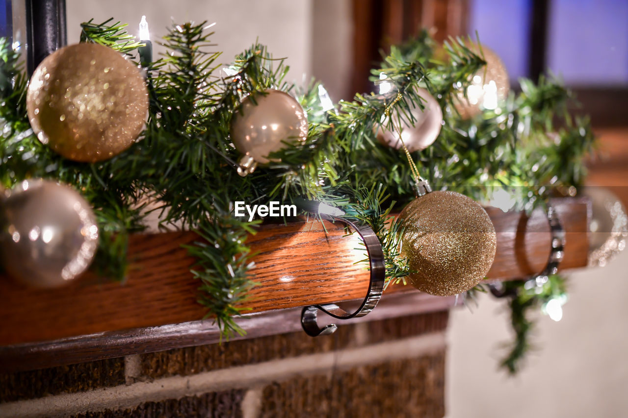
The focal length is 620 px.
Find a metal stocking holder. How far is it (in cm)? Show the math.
Position in the image: (372, 284)
Edges: (331, 333), (366, 227)
Span in pixels = sqrt((366 - 331)^2 + (333 - 227)^2) = 112 px
Actual span ≈ 8.5 cm
Distance = focal length * actual span / span in pixels = 620 * 8.5 / 112 = 47.1 cm
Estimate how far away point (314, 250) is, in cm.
46.3
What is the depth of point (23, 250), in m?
0.34
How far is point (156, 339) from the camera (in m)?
0.50
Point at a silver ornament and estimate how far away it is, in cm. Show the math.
Position in the image: (267, 126)
Edges: (239, 171), (295, 99)
Span in pixels = sqrt((295 - 239)^2 + (171 - 99)^2) = 91 px
Actual span ≈ 6.4 cm
Distance = focal length * actual span / span in pixels = 620 * 6.4 / 91 = 43.6 cm
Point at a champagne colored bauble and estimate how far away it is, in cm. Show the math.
Position in the image: (87, 102)
Edges: (30, 82), (144, 122)
Span in pixels = sqrt((144 - 30)^2 + (122 - 82)^2) = 121 px
Actual span ≈ 7.8 cm
Distance = focal length * actual span / span in pixels = 620 * 7.8 / 121 = 40.0 cm
